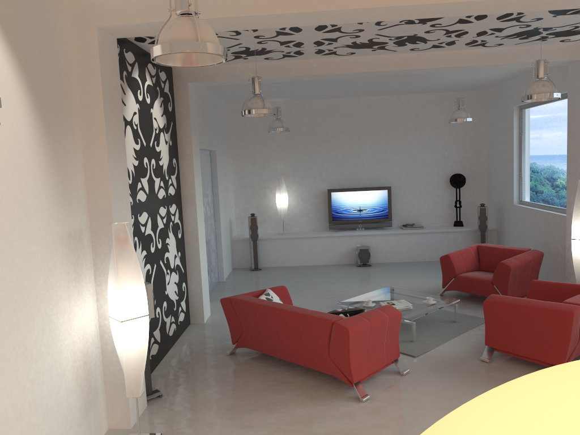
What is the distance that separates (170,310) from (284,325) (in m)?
1.82

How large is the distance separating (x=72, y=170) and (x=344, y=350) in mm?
2736

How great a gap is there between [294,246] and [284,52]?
5194mm

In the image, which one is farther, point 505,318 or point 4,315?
point 505,318

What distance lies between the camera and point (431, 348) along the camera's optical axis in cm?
569

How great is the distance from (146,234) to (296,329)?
1.92m

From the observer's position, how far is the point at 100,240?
4086mm

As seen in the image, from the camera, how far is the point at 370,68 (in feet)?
21.4

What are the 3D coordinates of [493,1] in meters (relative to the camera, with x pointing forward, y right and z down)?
(3.77, 1.52, -1.62)

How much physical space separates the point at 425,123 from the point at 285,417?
26.2 feet

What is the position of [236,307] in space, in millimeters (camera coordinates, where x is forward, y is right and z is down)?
(5456, -581, 981)

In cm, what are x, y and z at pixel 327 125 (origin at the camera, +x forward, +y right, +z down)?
(1088, 80, -199)

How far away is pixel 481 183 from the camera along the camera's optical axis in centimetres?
1084

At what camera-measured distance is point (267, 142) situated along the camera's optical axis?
432 inches

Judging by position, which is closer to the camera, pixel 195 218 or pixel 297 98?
pixel 195 218

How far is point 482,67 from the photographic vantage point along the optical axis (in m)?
6.65

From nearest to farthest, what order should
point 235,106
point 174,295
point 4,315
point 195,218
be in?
point 4,315, point 174,295, point 195,218, point 235,106

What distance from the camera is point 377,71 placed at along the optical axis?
6560mm

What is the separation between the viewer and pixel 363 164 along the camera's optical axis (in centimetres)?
1092

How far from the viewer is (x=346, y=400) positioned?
4.57 metres

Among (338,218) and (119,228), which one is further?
(338,218)

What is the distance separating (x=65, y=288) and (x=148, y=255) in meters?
1.78

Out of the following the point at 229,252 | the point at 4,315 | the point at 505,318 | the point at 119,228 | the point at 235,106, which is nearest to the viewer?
the point at 4,315
